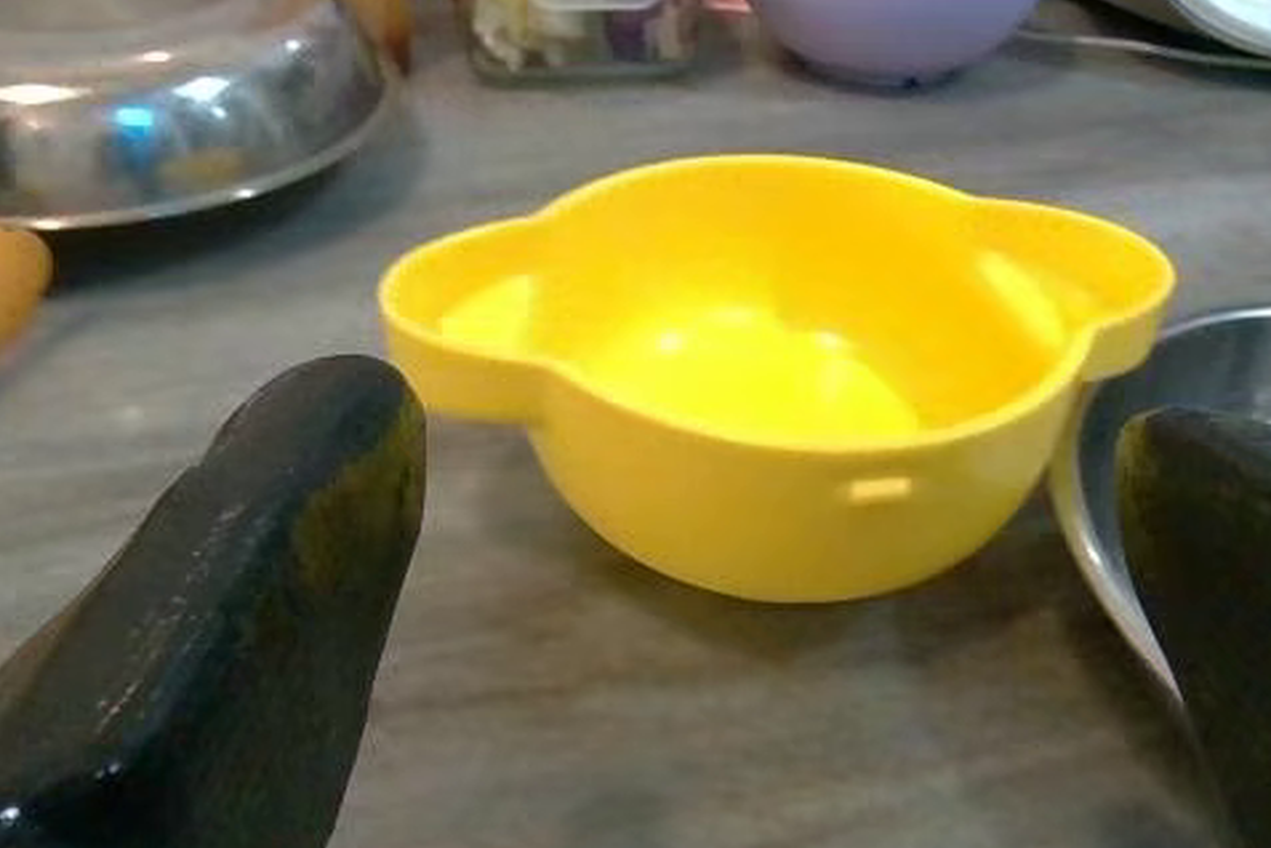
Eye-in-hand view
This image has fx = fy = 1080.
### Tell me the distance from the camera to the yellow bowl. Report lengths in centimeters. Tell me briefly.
Depth: 24.5 centimeters.

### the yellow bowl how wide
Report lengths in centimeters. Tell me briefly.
It measures about 11.9 centimeters.

